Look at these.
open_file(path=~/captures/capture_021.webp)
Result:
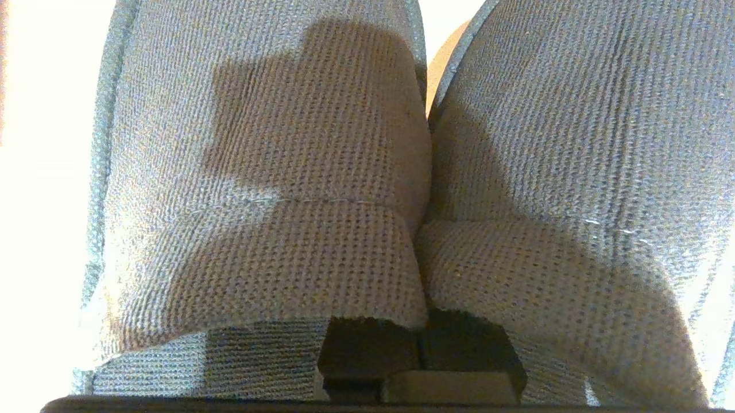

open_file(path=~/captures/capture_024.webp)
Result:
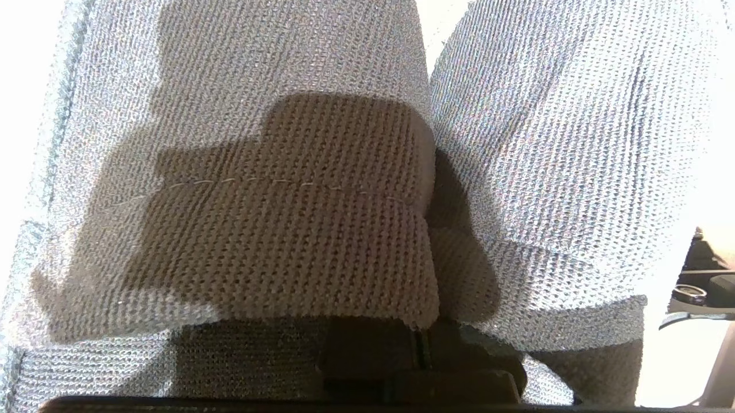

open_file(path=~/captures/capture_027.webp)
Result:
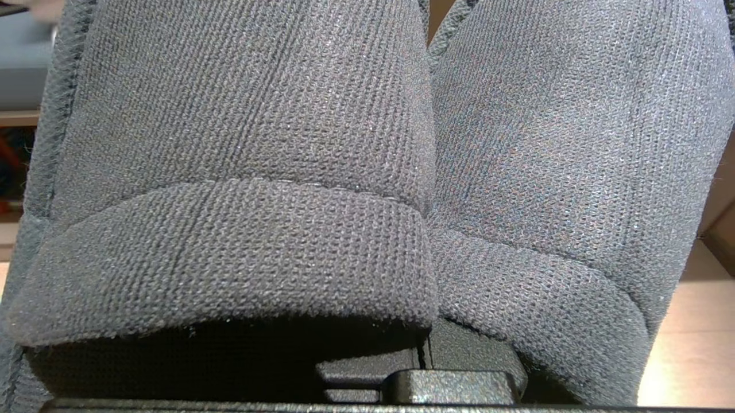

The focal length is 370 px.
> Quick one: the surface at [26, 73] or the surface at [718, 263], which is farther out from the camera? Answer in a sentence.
Comparing the surface at [26, 73] and the surface at [718, 263], the more distant object is the surface at [718, 263].
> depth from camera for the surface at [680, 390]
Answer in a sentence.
In camera coordinates, the surface at [680, 390] has a depth of 71.9 cm.
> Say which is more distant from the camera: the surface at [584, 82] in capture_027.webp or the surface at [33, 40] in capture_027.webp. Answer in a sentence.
Comparing the surface at [33, 40] in capture_027.webp and the surface at [584, 82] in capture_027.webp, the more distant object is the surface at [33, 40] in capture_027.webp.
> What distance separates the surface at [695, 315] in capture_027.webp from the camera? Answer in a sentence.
From the lens, the surface at [695, 315] in capture_027.webp is about 82.5 cm away.
